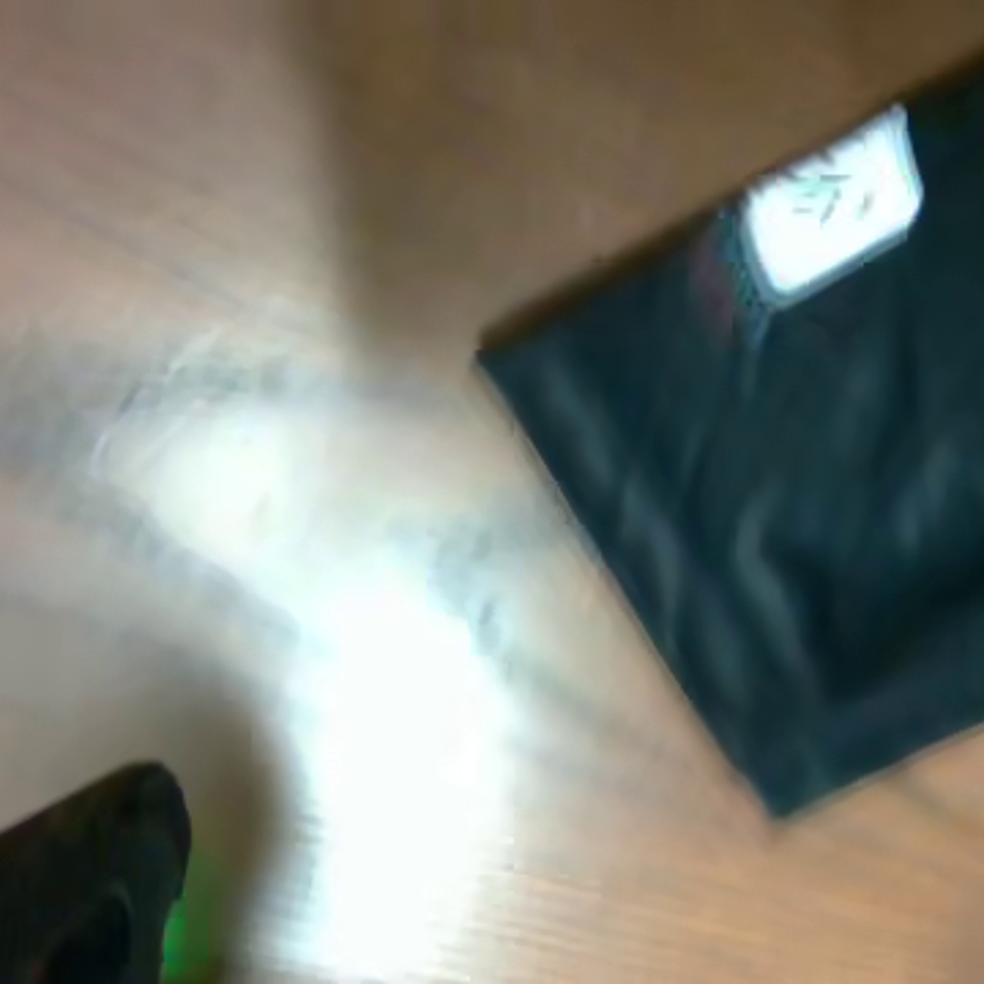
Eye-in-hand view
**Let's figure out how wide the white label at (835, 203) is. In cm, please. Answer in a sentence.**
The white label at (835, 203) is approximately 2.5 centimeters in width.

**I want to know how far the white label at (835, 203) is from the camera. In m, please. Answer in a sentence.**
The z-distance from the camera to the white label at (835, 203) is 0.186 meters.

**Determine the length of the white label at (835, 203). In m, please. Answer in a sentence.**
The longest side of the white label at (835, 203) is approximately 0.040 meters.

